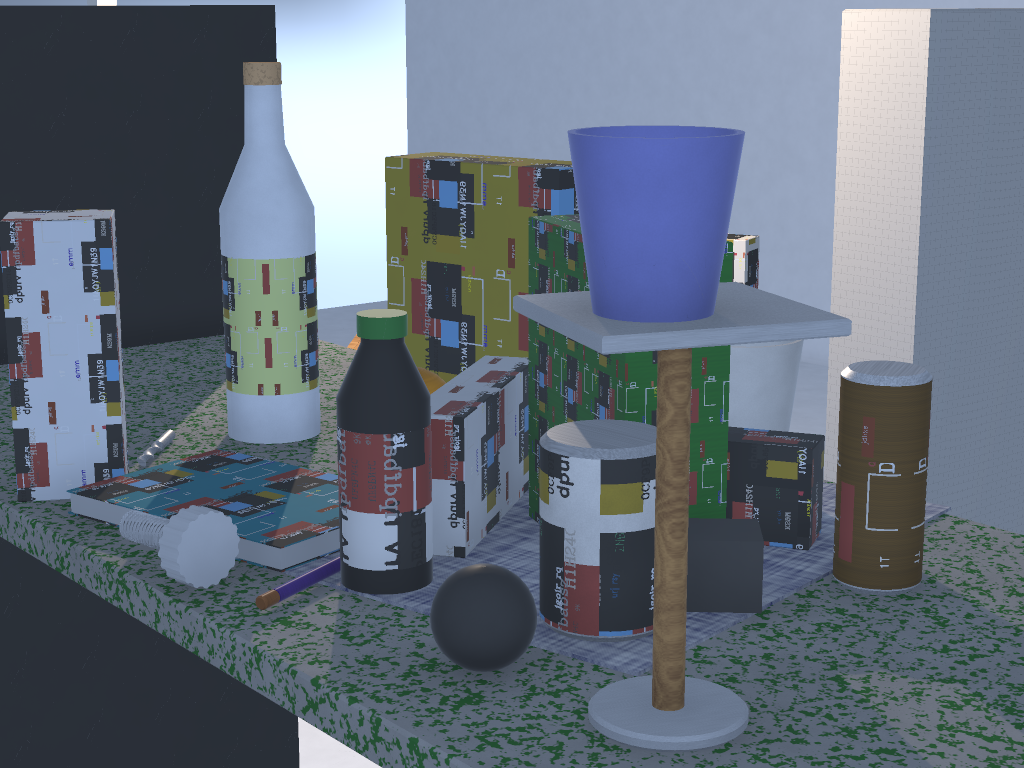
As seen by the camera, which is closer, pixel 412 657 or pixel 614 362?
pixel 412 657

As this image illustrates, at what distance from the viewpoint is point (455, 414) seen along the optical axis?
106.0cm

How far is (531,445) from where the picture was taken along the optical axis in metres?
1.14

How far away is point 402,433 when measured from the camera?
0.99 m

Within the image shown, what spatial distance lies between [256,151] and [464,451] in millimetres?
396

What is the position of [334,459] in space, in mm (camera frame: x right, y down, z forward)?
(-138, 59, 1315)

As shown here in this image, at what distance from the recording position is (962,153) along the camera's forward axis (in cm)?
261.2

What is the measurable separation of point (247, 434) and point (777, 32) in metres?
4.27

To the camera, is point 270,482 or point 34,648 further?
point 34,648

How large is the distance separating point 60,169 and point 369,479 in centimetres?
81.4

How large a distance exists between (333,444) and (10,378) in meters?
0.28

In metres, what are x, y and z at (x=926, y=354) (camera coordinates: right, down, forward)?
(0.648, -0.046, 2.641)

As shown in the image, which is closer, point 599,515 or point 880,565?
point 599,515

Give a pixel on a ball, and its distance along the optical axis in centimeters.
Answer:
(483, 617), 86.6 centimeters

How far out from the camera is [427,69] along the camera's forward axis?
6.64m

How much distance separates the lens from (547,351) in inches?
43.31

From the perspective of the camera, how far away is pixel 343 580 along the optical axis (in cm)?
102.1

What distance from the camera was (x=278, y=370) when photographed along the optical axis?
4.433 ft
